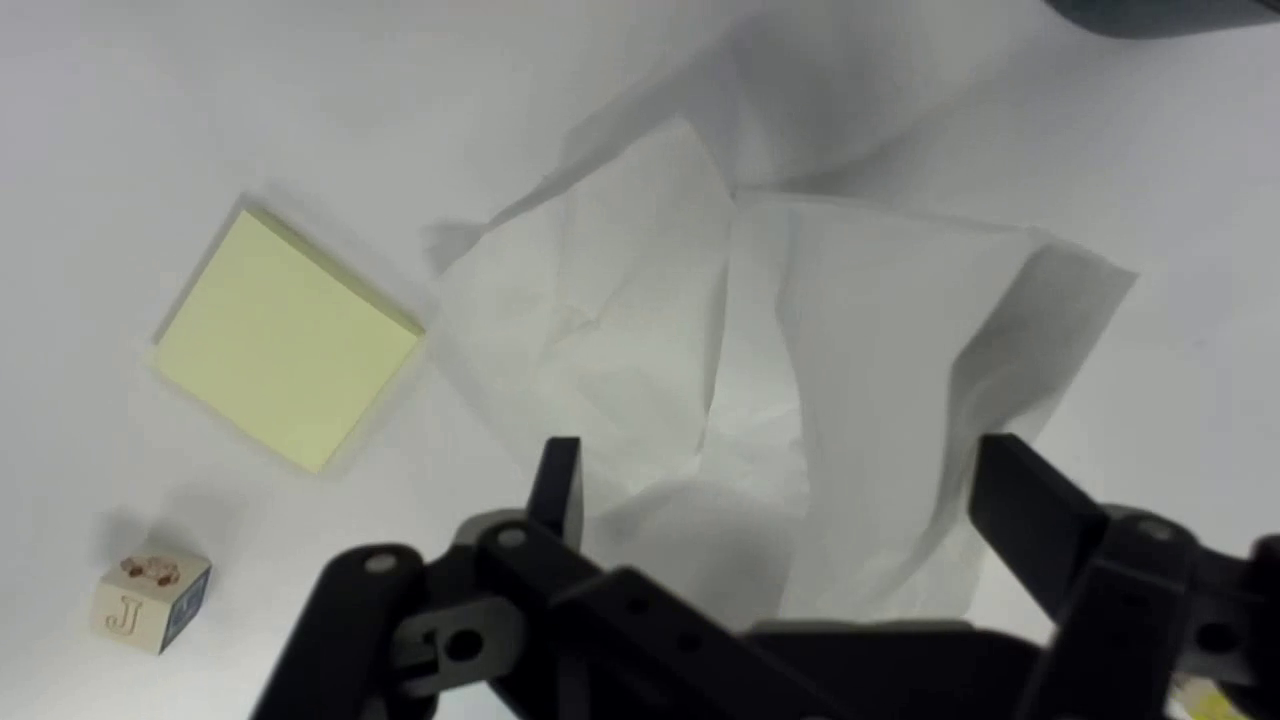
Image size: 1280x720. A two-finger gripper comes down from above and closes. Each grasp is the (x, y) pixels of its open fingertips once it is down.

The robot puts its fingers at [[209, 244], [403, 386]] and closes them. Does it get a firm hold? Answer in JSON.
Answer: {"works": true}

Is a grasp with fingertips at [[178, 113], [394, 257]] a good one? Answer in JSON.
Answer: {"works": false, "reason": "misses"}

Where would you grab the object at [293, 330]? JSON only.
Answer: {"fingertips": [[191, 275], [385, 409]]}

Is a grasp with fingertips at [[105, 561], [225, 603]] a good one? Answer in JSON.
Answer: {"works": true}

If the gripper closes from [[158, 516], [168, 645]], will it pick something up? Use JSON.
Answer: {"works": true}

